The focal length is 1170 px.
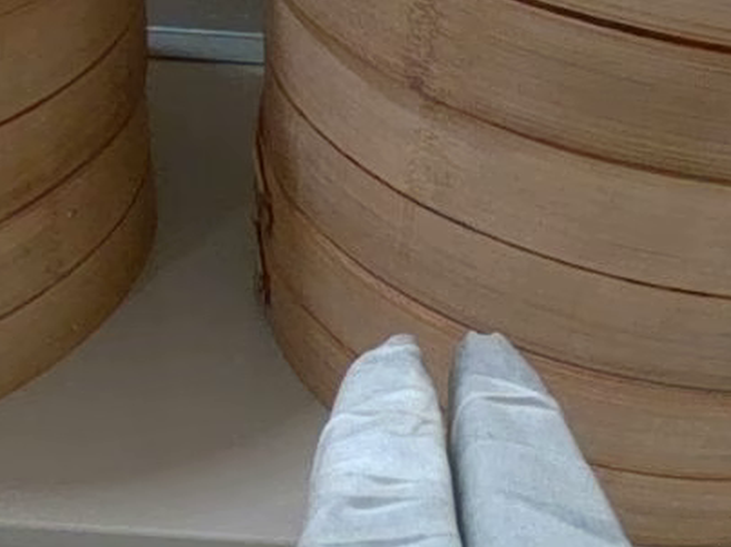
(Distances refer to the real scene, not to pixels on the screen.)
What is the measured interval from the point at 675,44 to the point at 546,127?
0.033m

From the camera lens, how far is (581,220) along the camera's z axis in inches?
10.64

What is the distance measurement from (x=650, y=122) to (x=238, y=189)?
233mm

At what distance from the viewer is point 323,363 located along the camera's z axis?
1.186ft

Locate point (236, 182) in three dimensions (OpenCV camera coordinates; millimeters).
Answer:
(-50, -35, 462)

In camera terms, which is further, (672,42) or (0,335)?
(0,335)

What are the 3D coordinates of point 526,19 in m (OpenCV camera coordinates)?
(0.034, -0.053, 0.253)

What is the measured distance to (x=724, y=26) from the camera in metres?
0.238

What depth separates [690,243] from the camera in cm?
26.6

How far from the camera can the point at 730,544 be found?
323 millimetres

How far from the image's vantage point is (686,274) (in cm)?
27.0

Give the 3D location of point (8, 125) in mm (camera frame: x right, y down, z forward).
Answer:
(-98, -40, 327)

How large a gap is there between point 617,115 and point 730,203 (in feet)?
0.104

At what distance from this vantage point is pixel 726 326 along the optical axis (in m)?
0.277

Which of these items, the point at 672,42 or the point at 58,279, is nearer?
the point at 672,42

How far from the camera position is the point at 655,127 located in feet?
0.831

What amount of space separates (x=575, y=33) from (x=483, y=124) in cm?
3.2

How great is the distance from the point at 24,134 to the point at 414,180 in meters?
0.116

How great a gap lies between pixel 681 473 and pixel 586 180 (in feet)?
0.297

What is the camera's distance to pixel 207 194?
45.6 centimetres
